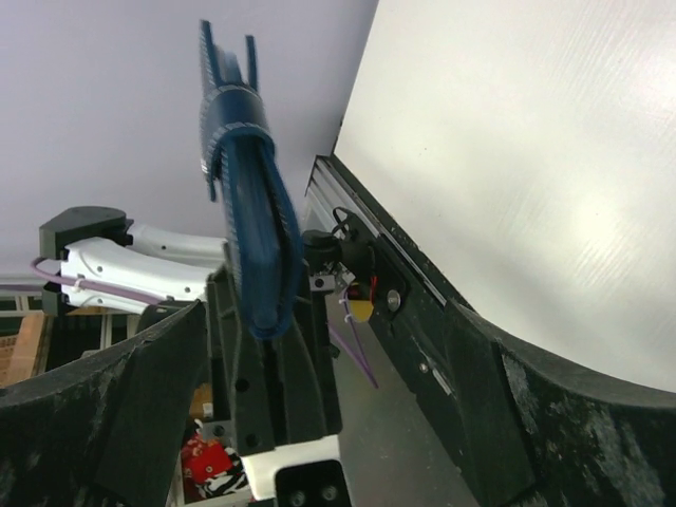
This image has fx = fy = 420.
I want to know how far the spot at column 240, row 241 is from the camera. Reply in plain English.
Seen from the camera, the spot at column 240, row 241 lies at a depth of 12.3 cm.
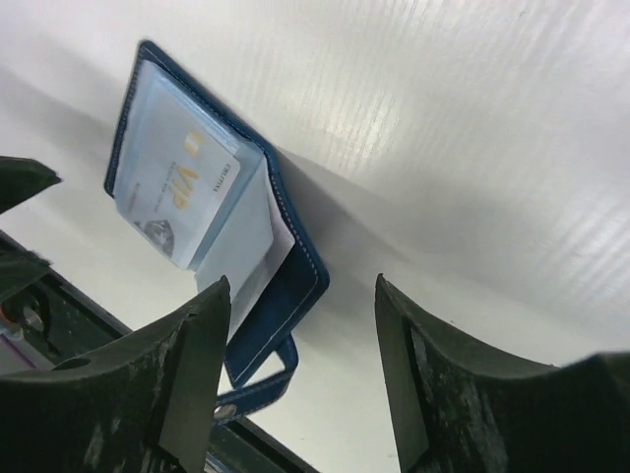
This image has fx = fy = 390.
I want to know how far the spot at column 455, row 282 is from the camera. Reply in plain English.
Seen from the camera, the spot at column 455, row 282 lies at a depth of 16.3 cm.
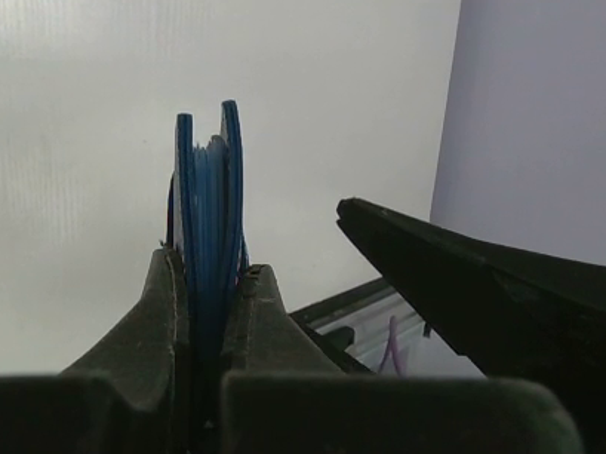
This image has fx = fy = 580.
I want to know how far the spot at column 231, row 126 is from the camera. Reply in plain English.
Seen from the camera, the spot at column 231, row 126 lies at a depth of 13.3 cm.
